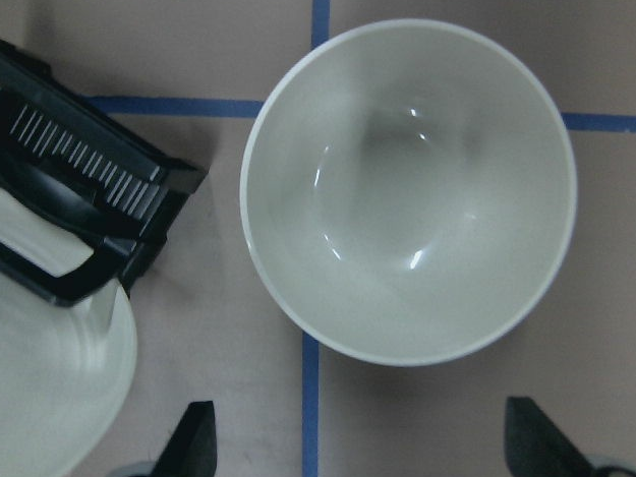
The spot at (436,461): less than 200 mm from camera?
No
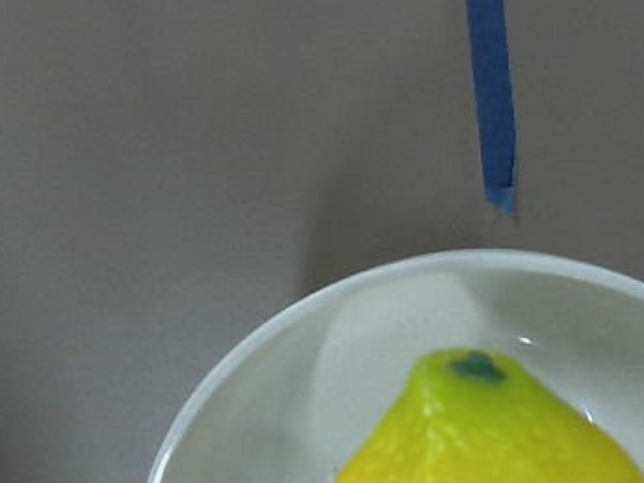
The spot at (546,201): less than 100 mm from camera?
No
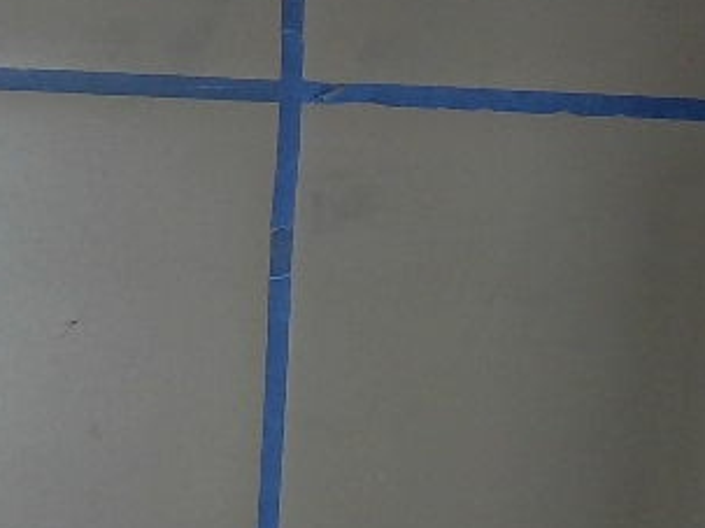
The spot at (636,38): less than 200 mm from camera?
No
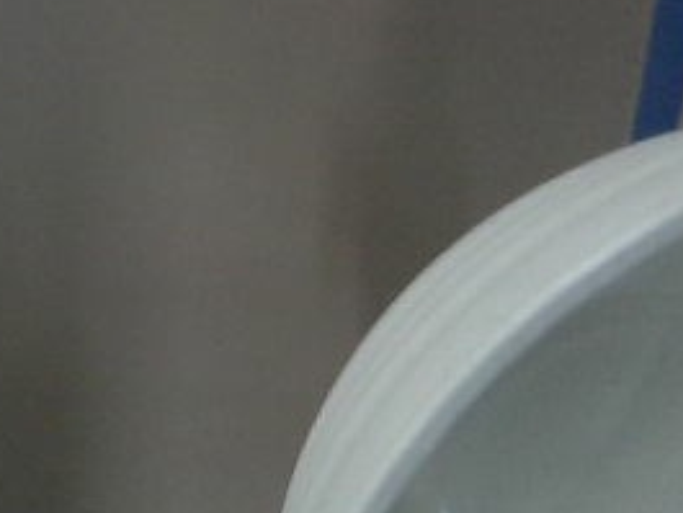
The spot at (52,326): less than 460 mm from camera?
Yes
